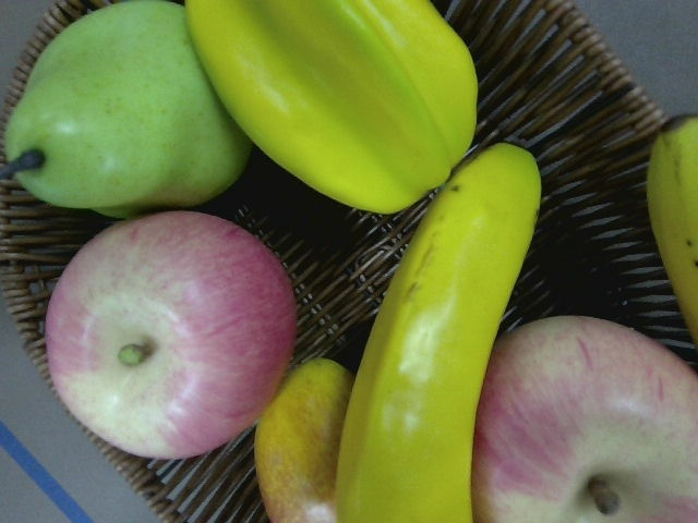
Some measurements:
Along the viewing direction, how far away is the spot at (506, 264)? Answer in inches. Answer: 5.8in
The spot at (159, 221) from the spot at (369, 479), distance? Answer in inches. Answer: 3.9in
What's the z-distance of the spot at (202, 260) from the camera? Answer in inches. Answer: 6.0in
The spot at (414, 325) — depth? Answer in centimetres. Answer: 13.5cm
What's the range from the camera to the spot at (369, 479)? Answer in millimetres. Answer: 130mm
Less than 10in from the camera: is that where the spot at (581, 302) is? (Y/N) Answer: Y
